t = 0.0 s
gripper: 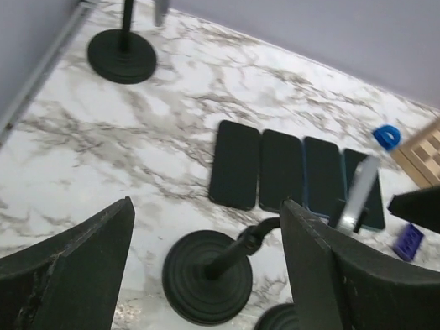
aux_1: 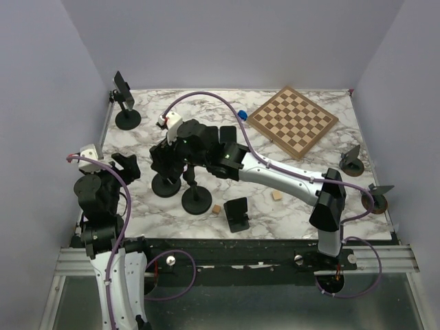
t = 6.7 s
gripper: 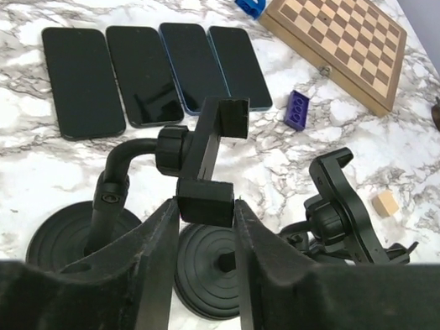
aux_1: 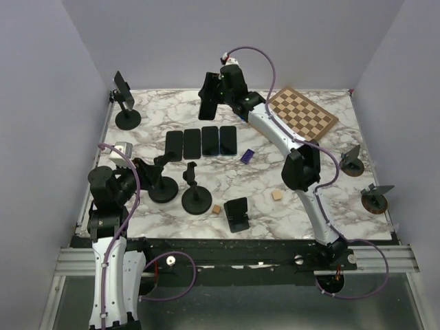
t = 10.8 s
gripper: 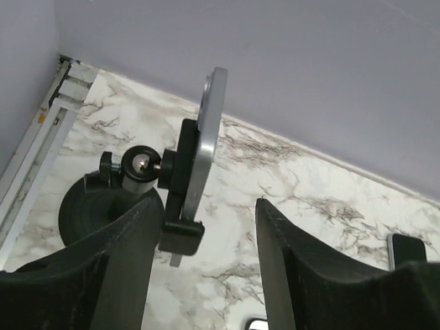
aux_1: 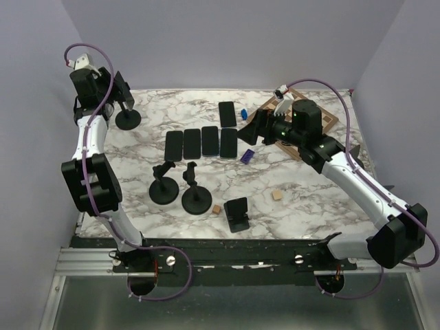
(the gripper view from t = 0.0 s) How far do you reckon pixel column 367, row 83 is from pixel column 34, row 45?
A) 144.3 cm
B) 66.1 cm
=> B) 66.1 cm
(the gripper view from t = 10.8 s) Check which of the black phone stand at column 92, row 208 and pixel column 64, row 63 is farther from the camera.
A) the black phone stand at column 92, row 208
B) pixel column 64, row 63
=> B) pixel column 64, row 63
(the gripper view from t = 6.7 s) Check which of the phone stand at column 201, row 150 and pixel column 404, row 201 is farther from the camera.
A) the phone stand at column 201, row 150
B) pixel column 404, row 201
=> B) pixel column 404, row 201
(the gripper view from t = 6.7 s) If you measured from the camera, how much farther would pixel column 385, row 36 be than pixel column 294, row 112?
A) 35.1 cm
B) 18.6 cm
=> B) 18.6 cm
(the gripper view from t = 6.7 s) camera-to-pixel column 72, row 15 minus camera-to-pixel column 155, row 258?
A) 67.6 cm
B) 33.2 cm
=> B) 33.2 cm
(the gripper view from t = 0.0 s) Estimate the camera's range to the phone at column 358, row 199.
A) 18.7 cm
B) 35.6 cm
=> A) 18.7 cm
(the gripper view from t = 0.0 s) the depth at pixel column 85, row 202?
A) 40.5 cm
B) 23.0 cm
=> A) 40.5 cm
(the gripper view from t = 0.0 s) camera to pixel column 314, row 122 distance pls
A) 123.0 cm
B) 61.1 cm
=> B) 61.1 cm
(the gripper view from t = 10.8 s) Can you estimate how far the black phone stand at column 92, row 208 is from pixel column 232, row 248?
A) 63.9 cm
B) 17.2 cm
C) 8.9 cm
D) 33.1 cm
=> B) 17.2 cm
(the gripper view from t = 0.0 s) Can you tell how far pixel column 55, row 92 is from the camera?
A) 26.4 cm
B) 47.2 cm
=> B) 47.2 cm
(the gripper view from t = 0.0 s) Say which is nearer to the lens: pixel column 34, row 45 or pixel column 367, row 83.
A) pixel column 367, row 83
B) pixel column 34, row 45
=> B) pixel column 34, row 45
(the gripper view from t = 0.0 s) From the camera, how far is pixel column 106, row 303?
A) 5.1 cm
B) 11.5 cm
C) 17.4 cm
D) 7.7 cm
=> B) 11.5 cm
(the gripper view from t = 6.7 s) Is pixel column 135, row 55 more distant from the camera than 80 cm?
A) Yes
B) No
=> B) No
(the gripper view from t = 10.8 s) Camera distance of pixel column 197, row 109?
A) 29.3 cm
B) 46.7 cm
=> B) 46.7 cm
